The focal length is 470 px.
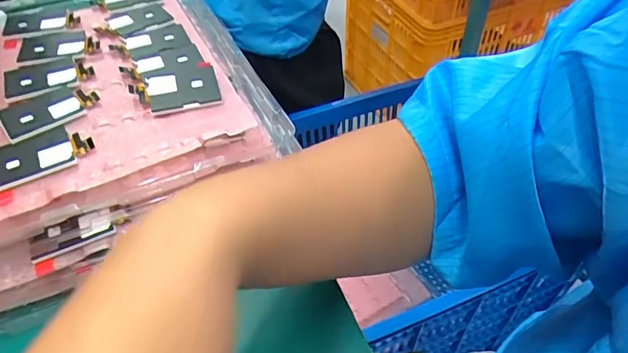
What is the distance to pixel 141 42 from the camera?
0.362 m

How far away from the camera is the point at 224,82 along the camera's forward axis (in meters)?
0.329

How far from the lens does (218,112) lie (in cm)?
30.8

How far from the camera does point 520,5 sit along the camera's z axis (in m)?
1.357

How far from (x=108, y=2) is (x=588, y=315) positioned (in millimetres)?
442

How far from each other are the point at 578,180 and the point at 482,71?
0.087 m

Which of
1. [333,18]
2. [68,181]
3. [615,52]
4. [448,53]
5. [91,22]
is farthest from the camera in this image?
[333,18]

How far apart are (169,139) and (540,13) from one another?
1477 millimetres

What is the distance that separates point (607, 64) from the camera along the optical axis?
18.2 centimetres

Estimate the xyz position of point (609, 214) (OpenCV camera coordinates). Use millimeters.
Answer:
(128, 16, 202)

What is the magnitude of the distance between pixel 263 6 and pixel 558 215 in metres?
0.697

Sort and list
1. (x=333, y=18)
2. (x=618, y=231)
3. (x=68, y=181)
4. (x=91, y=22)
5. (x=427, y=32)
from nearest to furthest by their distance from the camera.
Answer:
1. (x=618, y=231)
2. (x=68, y=181)
3. (x=91, y=22)
4. (x=427, y=32)
5. (x=333, y=18)

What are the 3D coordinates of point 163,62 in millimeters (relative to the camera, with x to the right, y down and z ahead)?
(-109, -83, 343)

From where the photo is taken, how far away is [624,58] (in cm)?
17.9

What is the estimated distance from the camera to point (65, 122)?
29.8 centimetres

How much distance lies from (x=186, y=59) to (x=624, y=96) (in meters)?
0.272

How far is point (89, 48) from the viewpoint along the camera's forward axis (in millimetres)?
360

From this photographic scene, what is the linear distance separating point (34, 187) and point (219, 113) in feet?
0.376

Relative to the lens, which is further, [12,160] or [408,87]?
[408,87]

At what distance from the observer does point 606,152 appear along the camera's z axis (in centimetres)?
18.8

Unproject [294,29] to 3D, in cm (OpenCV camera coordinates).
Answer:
(-3.6, -27.6, 88.1)

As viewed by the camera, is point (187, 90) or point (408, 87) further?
point (408, 87)

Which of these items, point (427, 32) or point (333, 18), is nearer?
point (427, 32)
